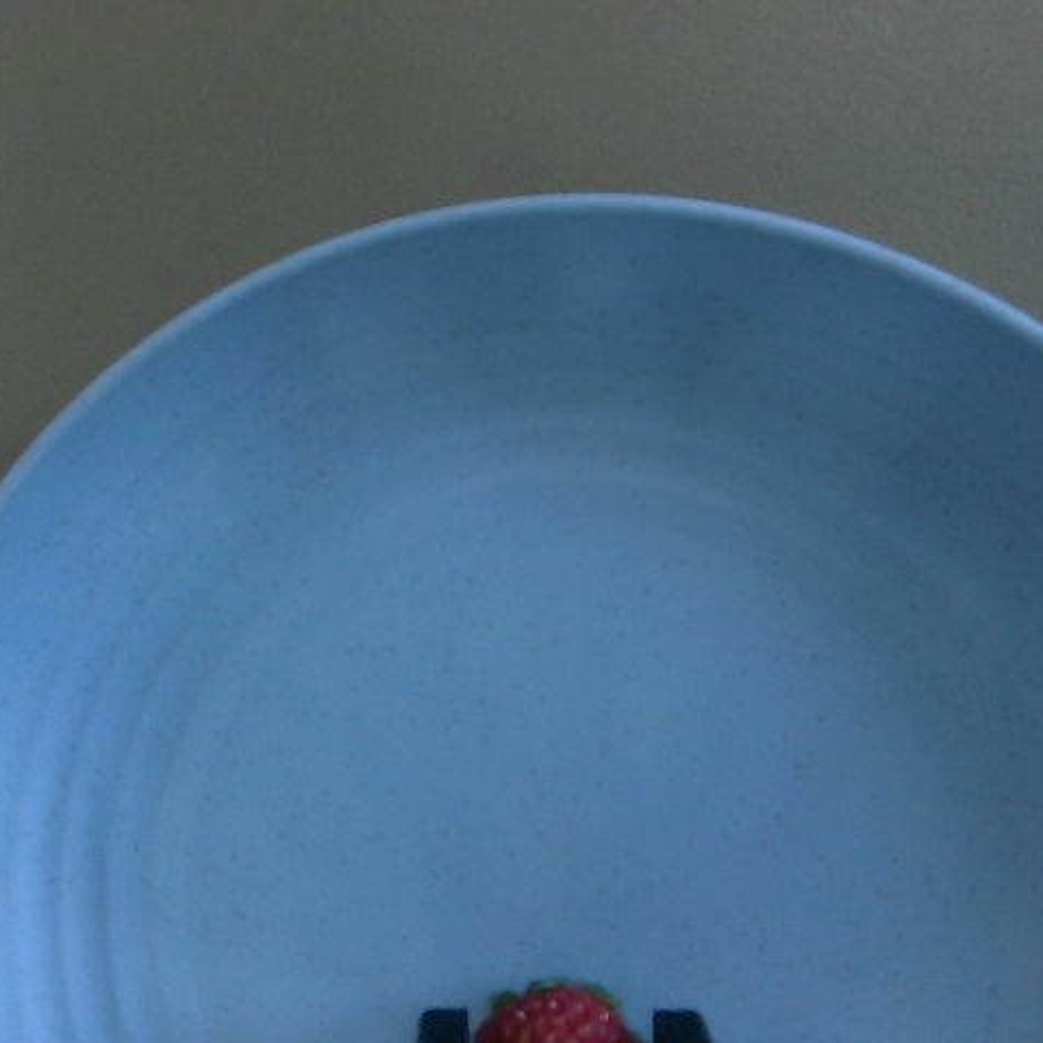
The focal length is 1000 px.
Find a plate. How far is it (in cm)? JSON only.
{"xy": [535, 650], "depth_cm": 17.0}
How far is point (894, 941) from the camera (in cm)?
15.8
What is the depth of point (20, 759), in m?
0.169
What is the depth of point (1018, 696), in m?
0.153
